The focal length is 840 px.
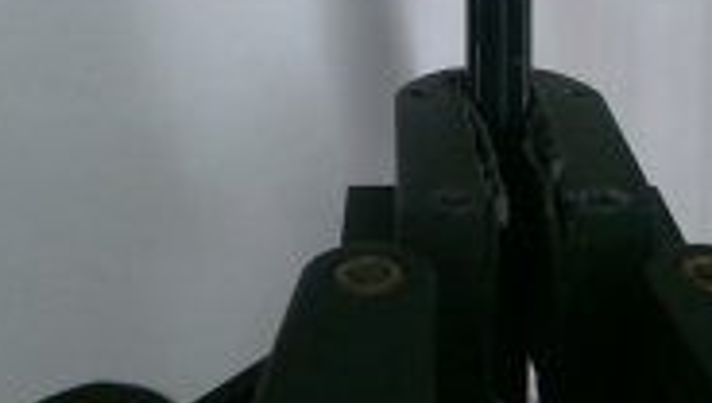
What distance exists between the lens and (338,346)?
0.068 metres

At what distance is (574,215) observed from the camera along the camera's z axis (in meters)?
0.080

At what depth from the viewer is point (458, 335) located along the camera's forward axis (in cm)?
8.4

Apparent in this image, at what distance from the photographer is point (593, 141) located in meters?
0.092

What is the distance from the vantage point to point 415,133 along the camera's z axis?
9.6cm

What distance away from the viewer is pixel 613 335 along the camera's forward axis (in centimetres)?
8.2
